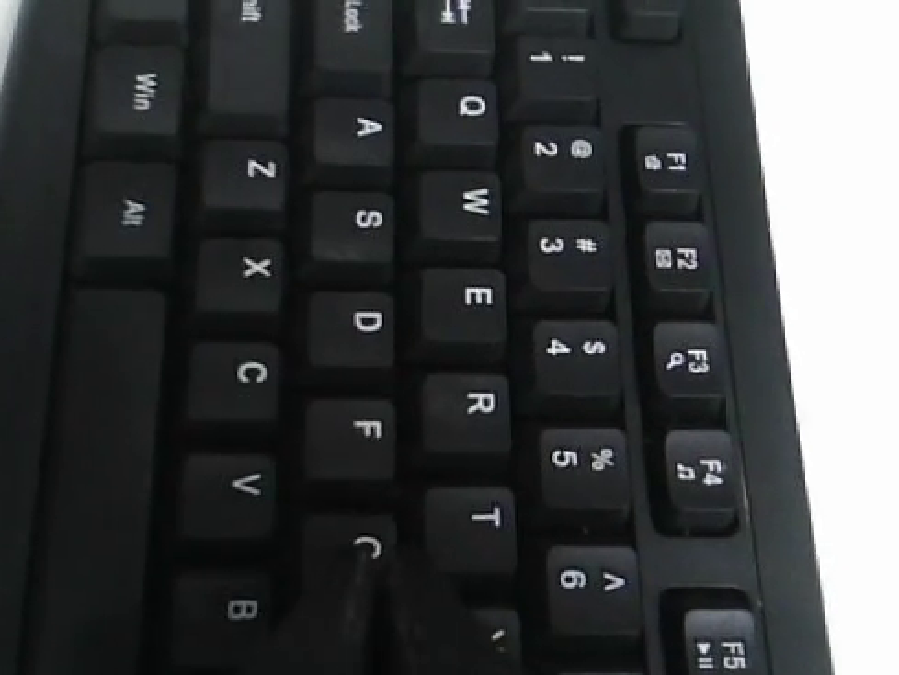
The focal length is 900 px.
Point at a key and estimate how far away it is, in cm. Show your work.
Pixel: (124, 240)
Edges: (121, 282), (126, 165)
Size in the image = sqrt((126 - 121)^2 + (282 - 165)^2) = 117 px
Physical size: about 2.1 cm
Distance from the camera = focal length * physical size / size in the image = 900 * 2.1 / 117 = 16.2 cm
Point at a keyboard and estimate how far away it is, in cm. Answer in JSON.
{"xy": [377, 276], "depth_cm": 15.6}
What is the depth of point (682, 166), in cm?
16.4
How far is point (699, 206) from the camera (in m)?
0.164
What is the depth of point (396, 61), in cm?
17.0
